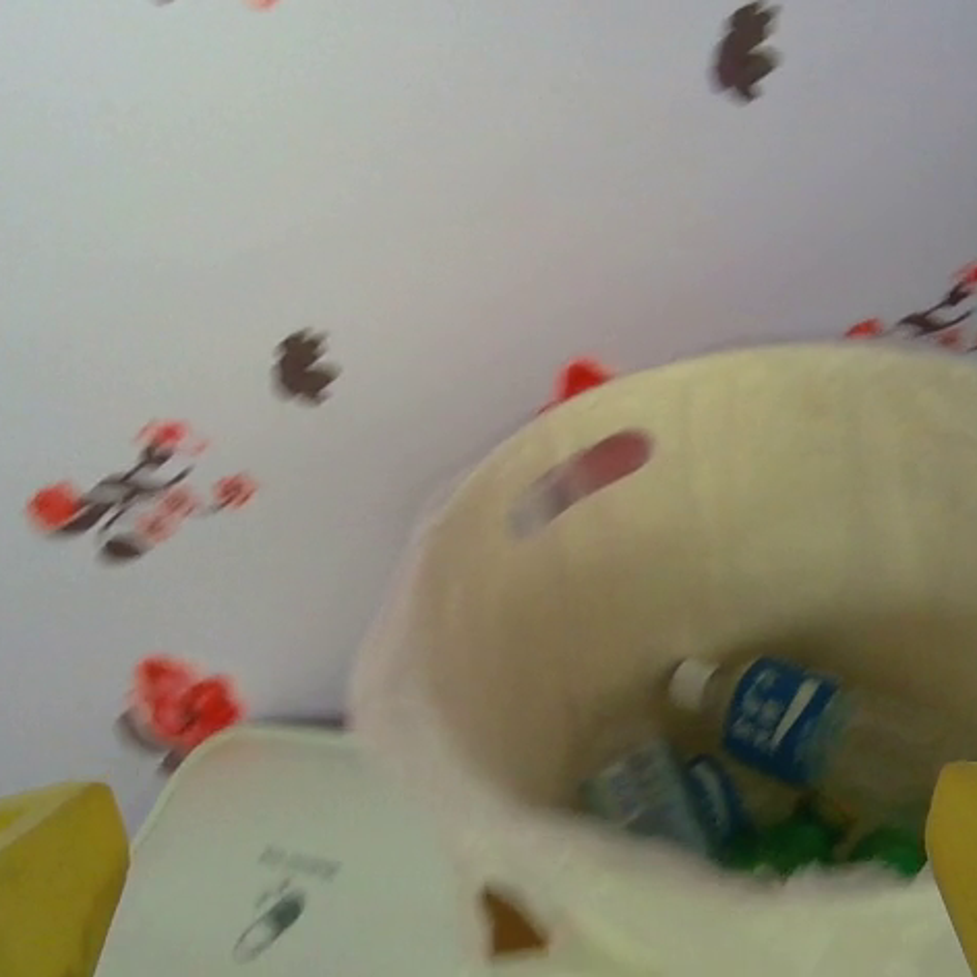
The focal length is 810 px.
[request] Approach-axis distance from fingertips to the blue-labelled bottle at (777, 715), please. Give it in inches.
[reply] It's 10.6 inches.
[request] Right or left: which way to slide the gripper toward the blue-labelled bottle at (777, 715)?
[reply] Right, as far as I can tell.
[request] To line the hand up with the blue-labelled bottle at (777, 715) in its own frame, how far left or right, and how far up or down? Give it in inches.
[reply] Go 5.5 inches right and 8.3 inches down.
